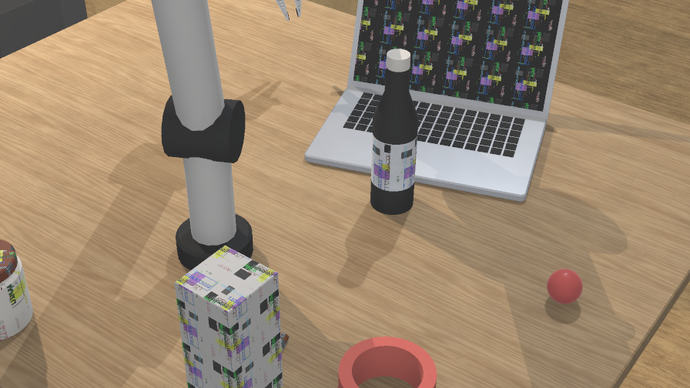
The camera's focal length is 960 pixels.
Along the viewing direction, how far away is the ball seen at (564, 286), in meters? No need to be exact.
About 1.1 metres.
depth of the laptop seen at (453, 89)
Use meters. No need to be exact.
About 1.5 metres.
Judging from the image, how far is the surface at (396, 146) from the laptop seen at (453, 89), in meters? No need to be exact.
About 0.3 metres.
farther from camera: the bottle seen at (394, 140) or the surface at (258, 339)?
The bottle seen at (394, 140).
